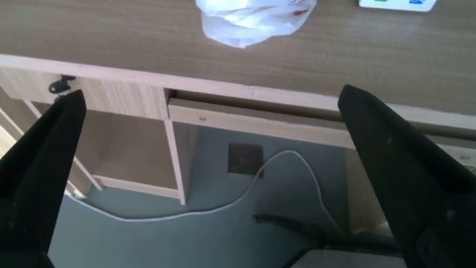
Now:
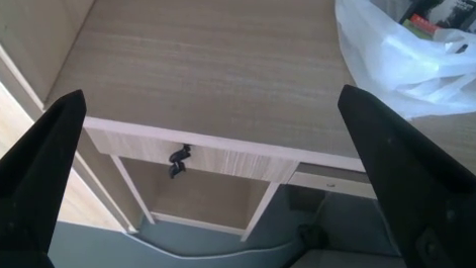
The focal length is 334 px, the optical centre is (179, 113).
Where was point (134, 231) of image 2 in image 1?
[82, 196]
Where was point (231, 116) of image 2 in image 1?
[94, 48]
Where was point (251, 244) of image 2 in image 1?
[190, 207]
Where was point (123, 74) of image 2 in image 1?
[12, 18]
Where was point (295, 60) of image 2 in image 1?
[160, 4]
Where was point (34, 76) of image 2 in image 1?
out of view
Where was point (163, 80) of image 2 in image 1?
[44, 22]
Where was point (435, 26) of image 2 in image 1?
out of view
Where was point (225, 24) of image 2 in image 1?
out of view
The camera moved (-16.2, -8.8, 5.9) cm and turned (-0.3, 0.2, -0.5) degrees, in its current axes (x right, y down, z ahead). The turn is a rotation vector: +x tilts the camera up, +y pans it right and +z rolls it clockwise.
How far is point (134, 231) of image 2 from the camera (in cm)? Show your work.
Match in image 1: (82, 196)
Lens distortion: small
Without the rotation = (82, 196) rotated by (0.3, -0.2, 0.5) degrees = (80, 193)
Shift in x = 80 - 134 = -54 px
Pixels from centre = 80 - 179 = -99 px
Depth = (focal length * move right - pixels from centre * move ahead) / shift = (334 * (-16.2) - (-99) * 5.9) / (-54) = (-5410.8 - (-584.1)) / (-54) = -4826.7 / (-54) = 89.4 cm
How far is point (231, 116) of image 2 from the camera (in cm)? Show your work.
Match in image 1: (94, 48)
Lens distortion: small
Without the rotation = (94, 48) rotated by (0.3, -0.2, 0.5) degrees = (93, 45)
Shift in x = 93 - 231 = -138 px
Pixels from centre = 93 - 179 = -86 px
Depth = (focal length * move right - pixels from centre * move ahead) / shift = (334 * (-16.2) - (-86) * 5.9) / (-138) = (-5410.8 - (-507.4)) / (-138) = -4903.4 / (-138) = 35.5 cm
